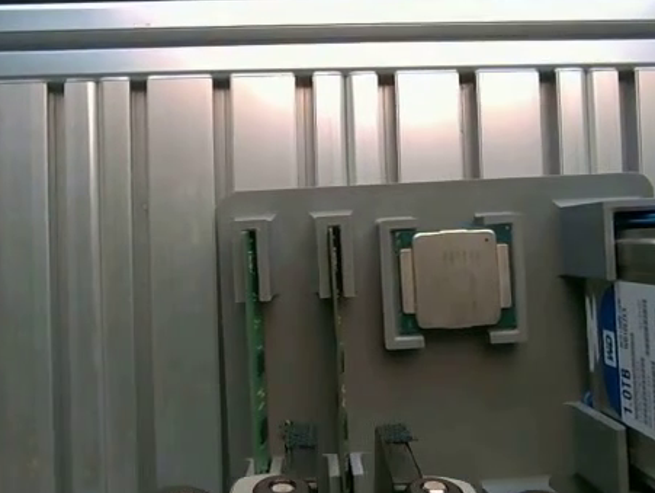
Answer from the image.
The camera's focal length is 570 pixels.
Tell me the distance from the camera to the spot at 143,47. Round it.
11 inches
What's the as-the-crow-flies distance from the spot at 477,93 to the spot at 443,6? Round it.
2 inches
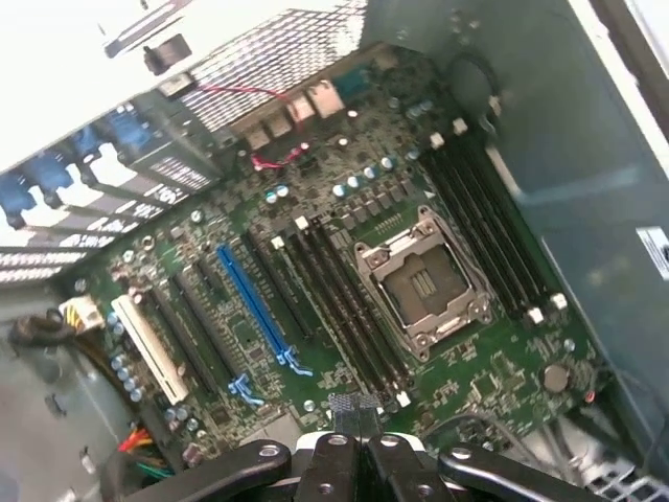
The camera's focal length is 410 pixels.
Tell me the distance from the camera to the spot at 560,159. Round it.
10 inches
What's the as-the-crow-flies distance from the spot at 538,255 to the spot at 303,31? Round it.
9 inches
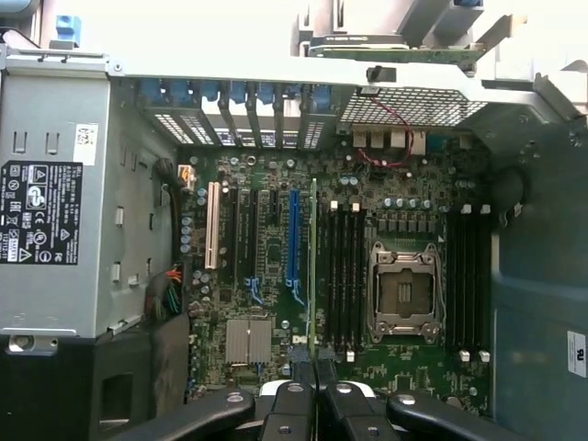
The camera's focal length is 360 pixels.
Tell me the distance from the camera to the spot at 480,346. Round it.
14 inches
What's the as-the-crow-flies distance from the spot at 217,389 to the spot at 480,346? Round it.
11 inches
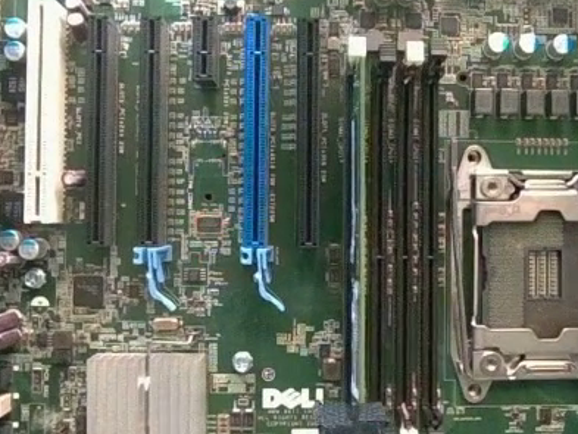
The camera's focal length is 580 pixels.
Tell me the distance from the camera to the spot at 258,44. Round it.
9 inches
What's the as-the-crow-flies distance from the spot at 265,299 to the spot at 446,262? Round it.
3 inches
